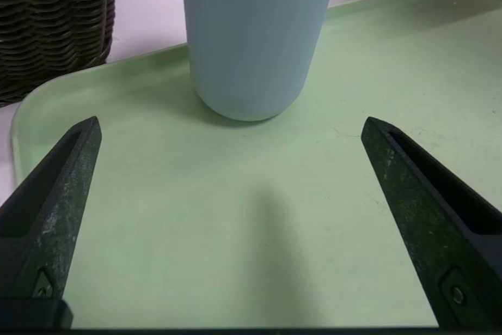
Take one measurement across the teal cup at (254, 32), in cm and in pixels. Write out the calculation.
Actual size ≈ 6.4 cm
Endpoints: (186, 32), (319, 32)
Size in pixels = 319 − 186 = 133 px
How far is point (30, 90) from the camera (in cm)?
22.7
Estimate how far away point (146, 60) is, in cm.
23.8
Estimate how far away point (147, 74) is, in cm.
24.1
